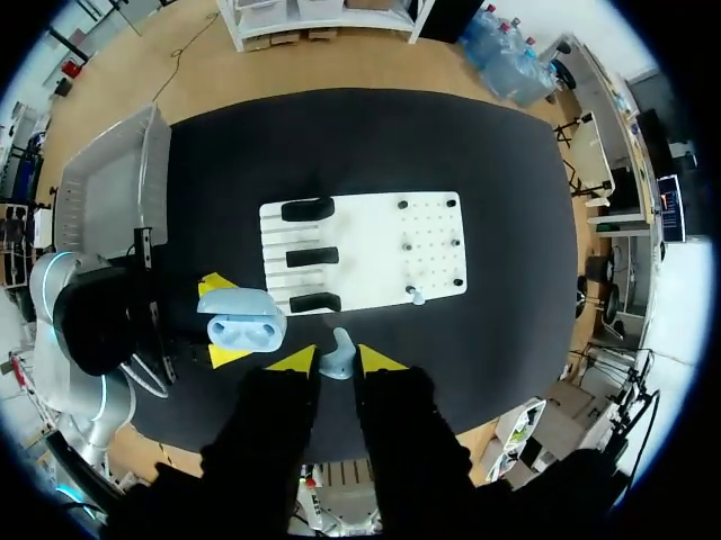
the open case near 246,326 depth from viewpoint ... 0.129 meters
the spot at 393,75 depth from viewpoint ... 1.047 meters
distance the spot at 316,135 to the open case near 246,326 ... 0.293 meters
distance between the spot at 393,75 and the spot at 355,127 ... 1.171 meters
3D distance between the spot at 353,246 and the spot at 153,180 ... 0.323 meters
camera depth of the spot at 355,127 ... 0.319 meters
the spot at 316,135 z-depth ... 0.315 meters
